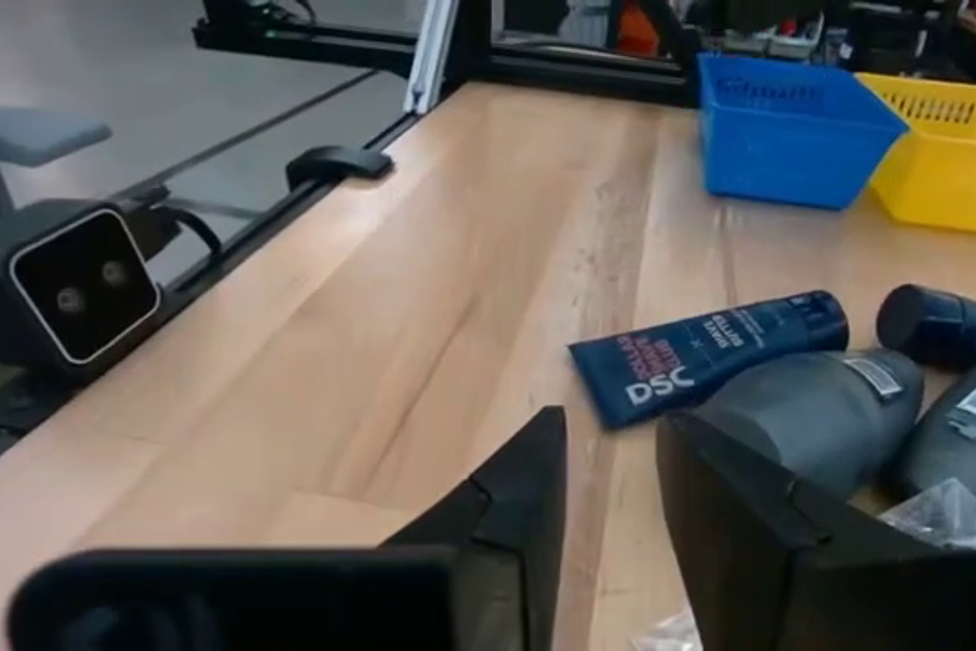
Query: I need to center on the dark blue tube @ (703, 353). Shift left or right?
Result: The answer is right.
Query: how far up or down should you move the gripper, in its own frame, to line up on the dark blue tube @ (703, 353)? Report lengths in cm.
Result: It's 3.1 cm down in the gripper's frame.
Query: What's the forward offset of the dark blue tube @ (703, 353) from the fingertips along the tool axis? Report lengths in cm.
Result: Estimated 10.6 cm.
